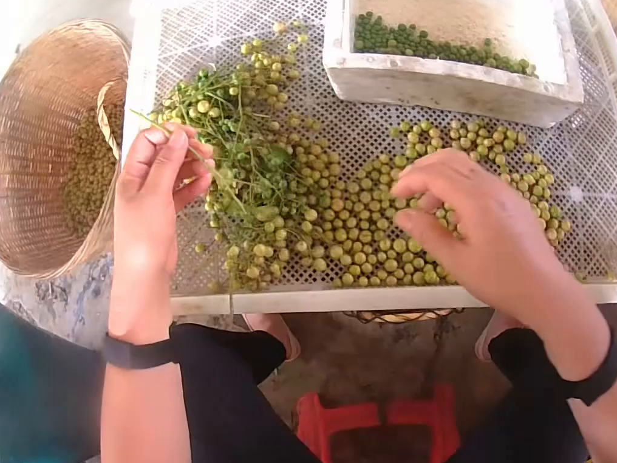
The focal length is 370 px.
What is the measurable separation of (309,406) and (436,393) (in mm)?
323

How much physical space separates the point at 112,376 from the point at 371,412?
0.66 m

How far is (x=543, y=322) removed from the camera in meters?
0.21

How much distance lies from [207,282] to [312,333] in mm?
472

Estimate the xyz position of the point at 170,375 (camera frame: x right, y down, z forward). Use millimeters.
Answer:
(-120, 122, 291)

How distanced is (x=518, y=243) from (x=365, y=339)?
2.389 feet

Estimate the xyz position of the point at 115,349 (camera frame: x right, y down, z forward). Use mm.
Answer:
(-156, 90, 262)

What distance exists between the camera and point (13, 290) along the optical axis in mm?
1227

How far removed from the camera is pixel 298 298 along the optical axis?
0.45 meters

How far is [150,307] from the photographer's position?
27.6 cm

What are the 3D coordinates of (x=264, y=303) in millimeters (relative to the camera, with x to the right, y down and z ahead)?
(-54, 89, 452)

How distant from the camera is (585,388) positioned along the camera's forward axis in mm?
197

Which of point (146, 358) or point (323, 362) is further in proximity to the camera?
point (323, 362)

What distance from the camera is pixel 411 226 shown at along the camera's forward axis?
0.840 ft

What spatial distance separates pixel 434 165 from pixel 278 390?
32.96 inches

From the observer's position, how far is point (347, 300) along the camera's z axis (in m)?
0.45

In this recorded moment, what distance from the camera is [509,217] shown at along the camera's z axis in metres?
0.22

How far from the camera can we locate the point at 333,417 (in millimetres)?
775

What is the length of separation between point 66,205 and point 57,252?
0.689 ft
